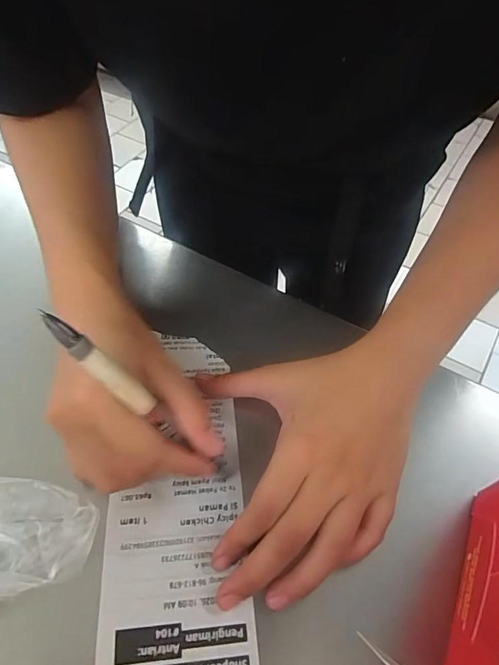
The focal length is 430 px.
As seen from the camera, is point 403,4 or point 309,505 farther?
point 403,4

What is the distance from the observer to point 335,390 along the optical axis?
24.4cm

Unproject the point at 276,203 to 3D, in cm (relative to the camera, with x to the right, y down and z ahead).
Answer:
(3.0, -14.4, 49.4)

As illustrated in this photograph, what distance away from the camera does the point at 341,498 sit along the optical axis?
22.0cm

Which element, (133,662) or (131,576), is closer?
(133,662)

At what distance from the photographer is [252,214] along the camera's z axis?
1.651ft

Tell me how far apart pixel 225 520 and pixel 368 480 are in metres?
0.084

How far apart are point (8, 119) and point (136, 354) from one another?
0.231 metres

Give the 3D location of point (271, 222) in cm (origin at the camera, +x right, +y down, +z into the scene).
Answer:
(2.5, -12.4, 49.9)

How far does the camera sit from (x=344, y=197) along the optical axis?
482 millimetres

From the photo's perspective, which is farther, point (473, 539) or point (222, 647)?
point (473, 539)

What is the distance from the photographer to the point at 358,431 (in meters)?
0.234

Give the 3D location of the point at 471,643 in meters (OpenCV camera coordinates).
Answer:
(0.096, 0.134, 0.175)

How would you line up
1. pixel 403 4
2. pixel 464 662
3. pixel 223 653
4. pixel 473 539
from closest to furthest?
pixel 464 662
pixel 223 653
pixel 473 539
pixel 403 4

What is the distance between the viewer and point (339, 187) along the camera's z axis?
1.541ft

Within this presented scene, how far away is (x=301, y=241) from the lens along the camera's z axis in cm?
50.3

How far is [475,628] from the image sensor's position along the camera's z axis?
17.9 cm

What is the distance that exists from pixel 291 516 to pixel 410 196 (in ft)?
1.451

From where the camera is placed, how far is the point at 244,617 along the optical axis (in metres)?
0.207

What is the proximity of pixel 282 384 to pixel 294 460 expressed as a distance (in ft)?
0.179

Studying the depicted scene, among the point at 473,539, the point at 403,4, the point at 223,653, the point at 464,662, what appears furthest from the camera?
the point at 403,4

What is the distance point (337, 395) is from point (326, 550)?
0.083 m

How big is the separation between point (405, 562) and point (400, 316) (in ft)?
0.624
